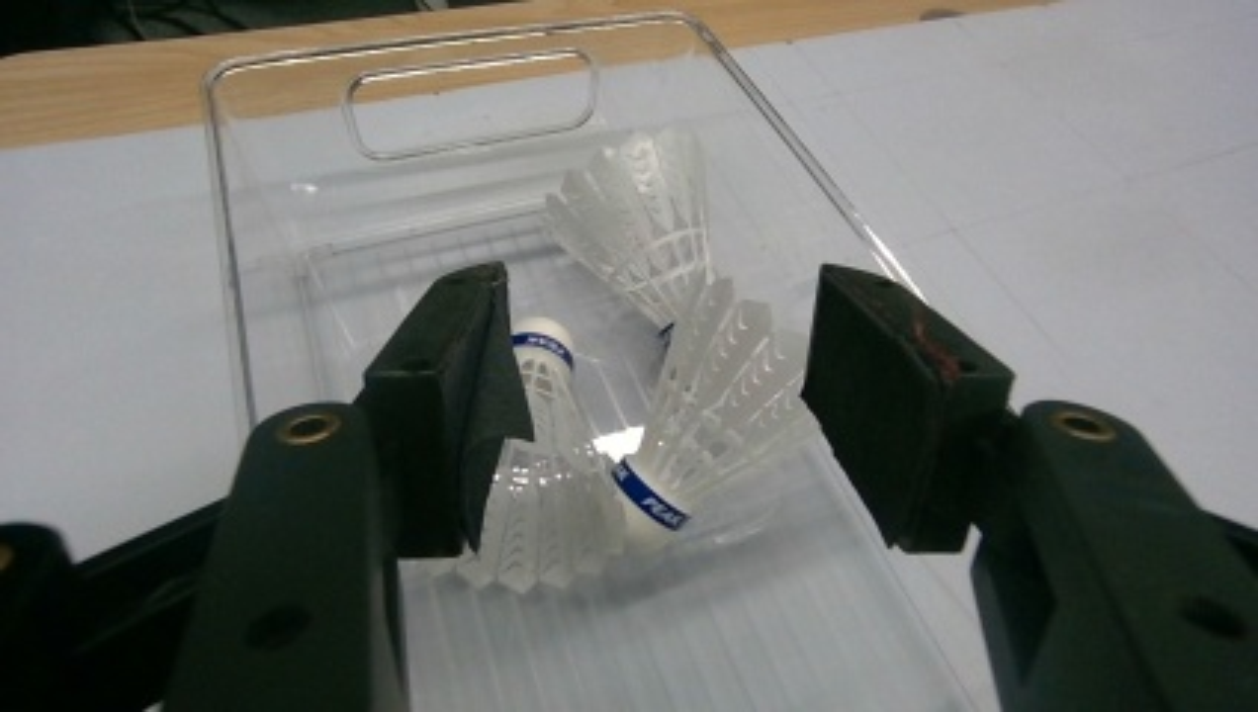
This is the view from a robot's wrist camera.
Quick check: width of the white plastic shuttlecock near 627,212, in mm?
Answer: 49 mm
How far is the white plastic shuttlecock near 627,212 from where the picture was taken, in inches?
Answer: 8.1 in
